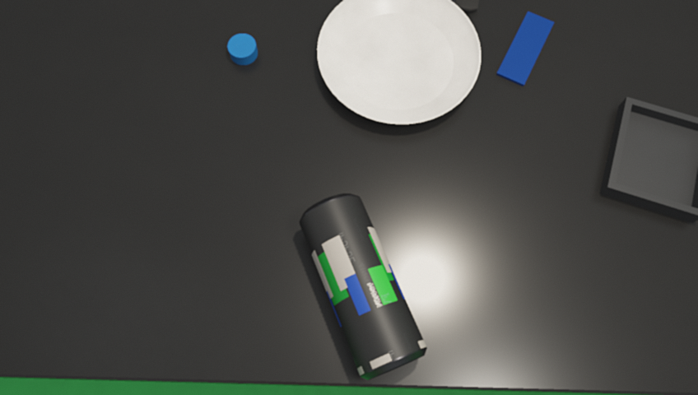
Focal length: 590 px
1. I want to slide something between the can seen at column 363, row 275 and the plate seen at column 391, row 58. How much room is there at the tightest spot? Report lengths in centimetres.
about 7.5 centimetres
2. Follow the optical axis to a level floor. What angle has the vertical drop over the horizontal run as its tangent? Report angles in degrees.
about 70 degrees
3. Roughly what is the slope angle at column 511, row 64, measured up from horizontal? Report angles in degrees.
about 0 degrees
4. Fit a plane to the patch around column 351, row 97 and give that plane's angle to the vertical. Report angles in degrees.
about 57 degrees
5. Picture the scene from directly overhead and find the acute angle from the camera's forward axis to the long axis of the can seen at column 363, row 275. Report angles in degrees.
about 23 degrees
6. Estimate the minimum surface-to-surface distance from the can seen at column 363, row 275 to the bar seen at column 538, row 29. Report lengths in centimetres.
about 18.4 centimetres
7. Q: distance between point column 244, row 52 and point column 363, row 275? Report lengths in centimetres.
about 24.2 centimetres
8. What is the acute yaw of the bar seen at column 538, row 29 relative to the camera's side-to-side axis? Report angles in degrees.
about 62 degrees
